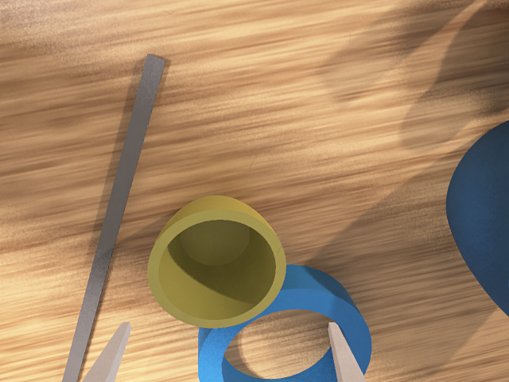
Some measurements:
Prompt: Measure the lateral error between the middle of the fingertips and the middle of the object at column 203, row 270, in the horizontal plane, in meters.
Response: About 0.007 m.

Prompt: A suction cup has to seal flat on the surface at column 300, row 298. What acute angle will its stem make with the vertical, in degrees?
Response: About 0°.

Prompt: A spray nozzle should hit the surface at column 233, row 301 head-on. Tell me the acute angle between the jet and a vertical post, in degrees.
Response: About 81°.

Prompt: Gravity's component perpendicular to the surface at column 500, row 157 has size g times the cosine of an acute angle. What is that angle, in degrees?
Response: About 78°.

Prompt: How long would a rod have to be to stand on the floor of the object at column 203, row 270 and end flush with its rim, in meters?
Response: About 0.035 m.

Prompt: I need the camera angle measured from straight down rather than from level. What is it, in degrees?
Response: About 22°.

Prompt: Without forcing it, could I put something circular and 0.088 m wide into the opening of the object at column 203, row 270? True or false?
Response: False.

